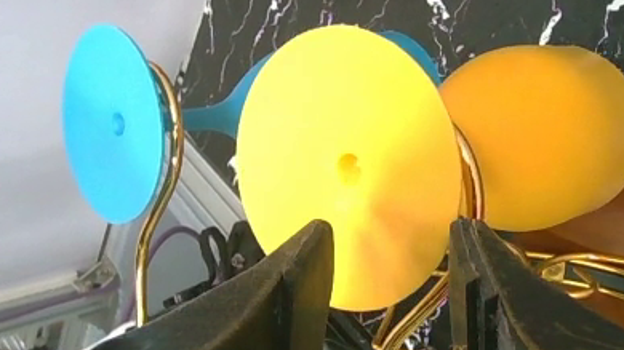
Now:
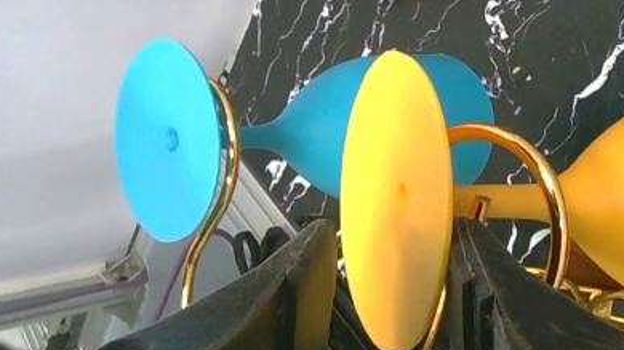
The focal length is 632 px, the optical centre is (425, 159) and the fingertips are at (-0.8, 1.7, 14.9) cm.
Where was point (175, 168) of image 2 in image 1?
[122, 151]
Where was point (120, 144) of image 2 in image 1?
[68, 133]
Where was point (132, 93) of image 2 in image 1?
[75, 81]
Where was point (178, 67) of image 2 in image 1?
[118, 52]
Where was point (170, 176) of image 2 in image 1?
[118, 160]
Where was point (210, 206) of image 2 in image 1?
[157, 186]
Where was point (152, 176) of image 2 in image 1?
[101, 161]
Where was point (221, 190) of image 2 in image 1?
[168, 170]
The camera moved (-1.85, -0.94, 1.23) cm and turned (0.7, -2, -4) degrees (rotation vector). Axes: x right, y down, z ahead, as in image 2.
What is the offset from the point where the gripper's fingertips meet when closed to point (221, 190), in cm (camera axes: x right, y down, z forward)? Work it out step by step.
Match in image 1: (168, 170)
Lens distortion: small
Without the rotation = (168, 170) rotated by (-0.7, 2, 4) degrees = (193, 161)
Disparity in y = 161 - 190 = -29 px
Pixels from centre = 161 - 159 = 2 px
Depth = (focal length * move down - pixels from centre * move ahead) / disparity = (632 * (-0.94) - 2 * 1.23) / (-29) = (-594.08 - 2.46) / (-29) = -596.54 / (-29) = 20.6 cm
Right of the camera = (x - centre x) * depth / focal length = (221 - 425) * 20.6 / 632 = -6.6 cm
Down from the camera = (y - centre y) * depth / focal length = (190 - 159) * 20.6 / 632 = 1.0 cm
Offset = (right, down, depth) - fingertips = (-6.6, 1.0, 20.6) - (-0.8, 1.7, 14.9) = (-5.8, -0.7, 5.7) cm
Would the fingertips close on that exact spot? no
